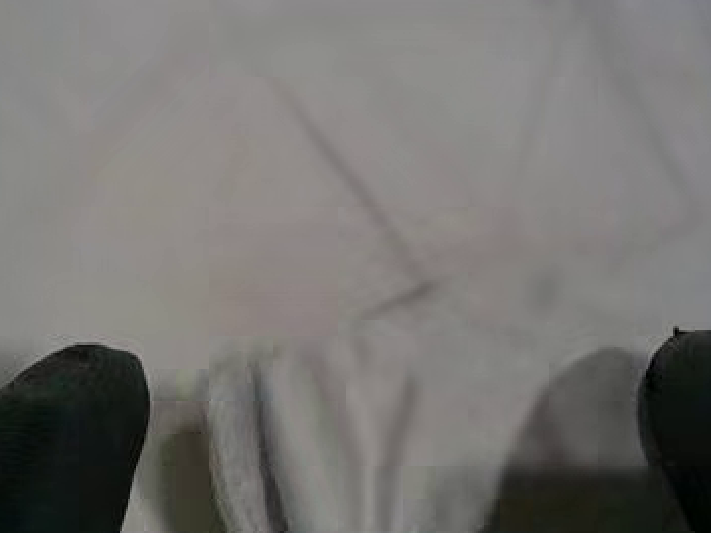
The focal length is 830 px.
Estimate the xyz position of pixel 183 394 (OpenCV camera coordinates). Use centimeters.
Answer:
(-2.4, 1.7, 11.0)

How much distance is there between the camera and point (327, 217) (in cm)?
12.5

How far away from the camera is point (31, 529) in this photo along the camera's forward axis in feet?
0.22

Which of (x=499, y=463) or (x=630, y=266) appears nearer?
(x=499, y=463)

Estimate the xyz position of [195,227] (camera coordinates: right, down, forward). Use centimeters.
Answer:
(-2.4, -0.6, 12.1)

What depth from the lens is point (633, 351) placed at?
0.11 m

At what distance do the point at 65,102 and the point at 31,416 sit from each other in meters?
0.06

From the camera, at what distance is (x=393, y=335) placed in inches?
4.40

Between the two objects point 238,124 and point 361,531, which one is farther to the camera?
point 238,124

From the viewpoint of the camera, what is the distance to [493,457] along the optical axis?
103mm

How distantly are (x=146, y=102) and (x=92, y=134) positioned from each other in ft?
0.03

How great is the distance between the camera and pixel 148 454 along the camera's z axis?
108mm

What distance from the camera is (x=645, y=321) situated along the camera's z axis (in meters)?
0.12

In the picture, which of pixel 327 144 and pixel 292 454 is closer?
pixel 292 454

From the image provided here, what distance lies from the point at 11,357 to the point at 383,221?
0.188 ft

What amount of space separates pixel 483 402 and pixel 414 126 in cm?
5.2

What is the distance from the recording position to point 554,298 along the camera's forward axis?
0.12 meters

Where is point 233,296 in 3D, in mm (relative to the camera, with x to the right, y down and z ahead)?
(-17, 4, 116)

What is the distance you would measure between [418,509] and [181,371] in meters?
0.04

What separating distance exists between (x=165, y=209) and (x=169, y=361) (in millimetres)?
24

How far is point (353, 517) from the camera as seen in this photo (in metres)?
0.10
